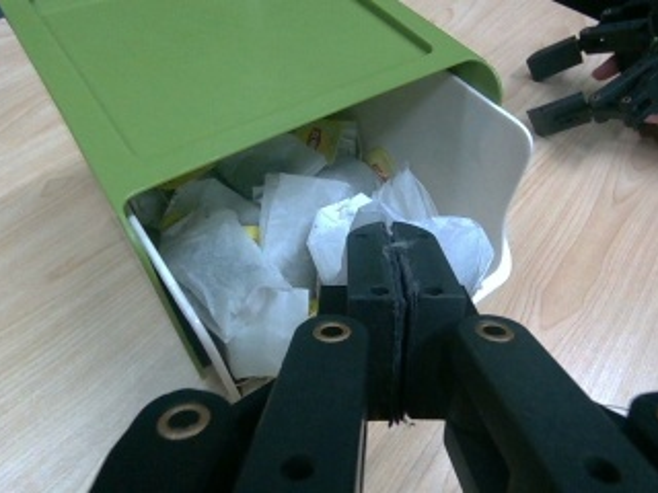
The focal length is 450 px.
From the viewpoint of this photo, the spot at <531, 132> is 34.4cm away.
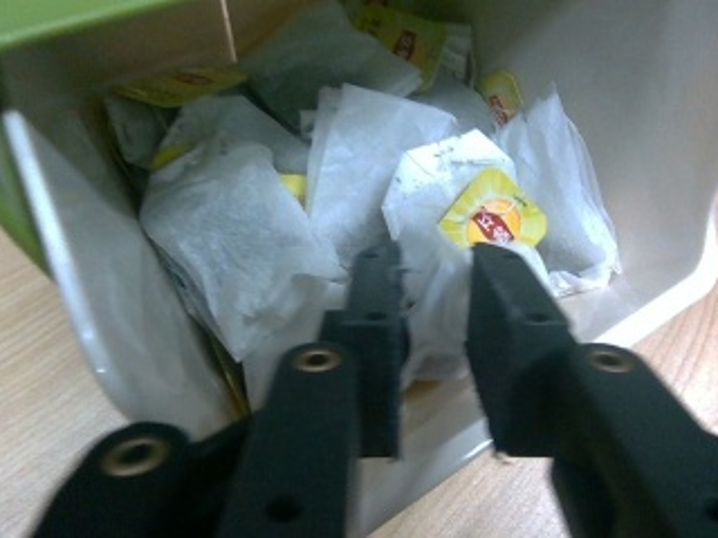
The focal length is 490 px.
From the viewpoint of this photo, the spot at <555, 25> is 13.8cm away.
